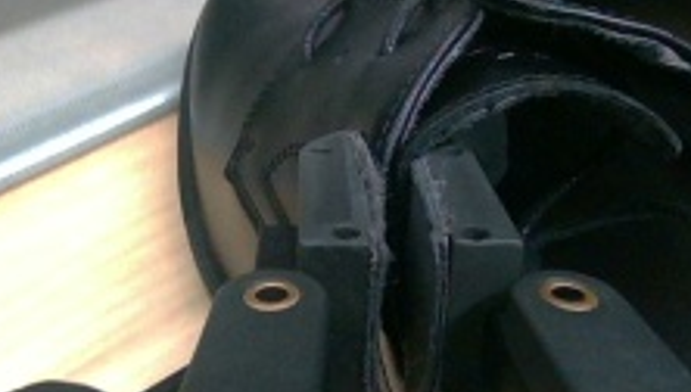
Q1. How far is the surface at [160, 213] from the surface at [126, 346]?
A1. 5.2 cm

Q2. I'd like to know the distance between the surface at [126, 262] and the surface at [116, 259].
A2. 0.3 cm

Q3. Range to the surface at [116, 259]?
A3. 22.9 cm

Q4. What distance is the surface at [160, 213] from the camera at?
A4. 24.1 cm

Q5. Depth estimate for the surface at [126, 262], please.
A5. 22.8 cm

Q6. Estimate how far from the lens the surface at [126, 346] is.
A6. 21.0 cm

